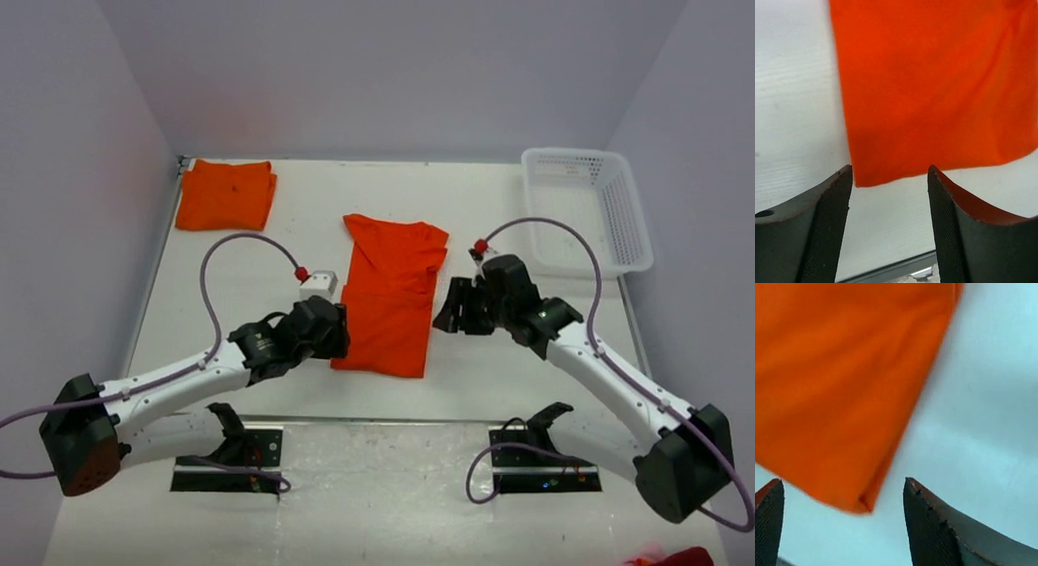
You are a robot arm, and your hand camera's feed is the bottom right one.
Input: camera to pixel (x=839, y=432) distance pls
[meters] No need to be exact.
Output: 0.27 metres or so.
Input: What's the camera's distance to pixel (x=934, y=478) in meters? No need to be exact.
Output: Around 0.27 metres.
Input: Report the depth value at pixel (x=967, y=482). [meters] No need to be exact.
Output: That's 0.26 metres.
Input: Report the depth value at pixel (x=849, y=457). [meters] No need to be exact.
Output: It's roughly 0.27 metres from the lens.
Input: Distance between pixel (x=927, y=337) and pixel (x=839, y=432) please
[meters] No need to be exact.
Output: Close to 0.09 metres.
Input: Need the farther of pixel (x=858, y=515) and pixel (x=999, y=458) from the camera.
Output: pixel (x=858, y=515)
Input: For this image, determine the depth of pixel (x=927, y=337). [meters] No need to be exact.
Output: 0.24 metres or so.
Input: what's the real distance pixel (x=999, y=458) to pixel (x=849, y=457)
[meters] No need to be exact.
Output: I'd say 0.10 metres.
